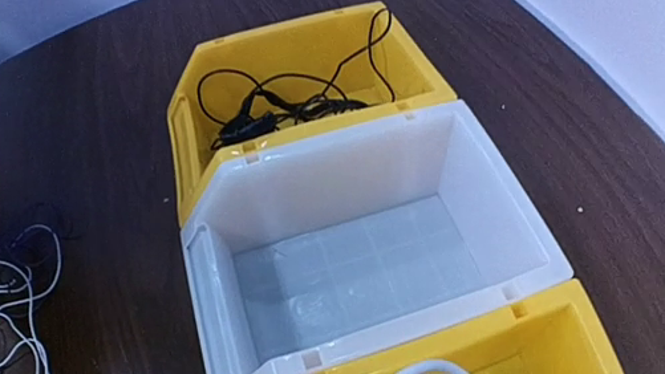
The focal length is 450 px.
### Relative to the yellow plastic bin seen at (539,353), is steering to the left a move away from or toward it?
Away from

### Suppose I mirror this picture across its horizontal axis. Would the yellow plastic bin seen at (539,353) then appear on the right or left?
Right

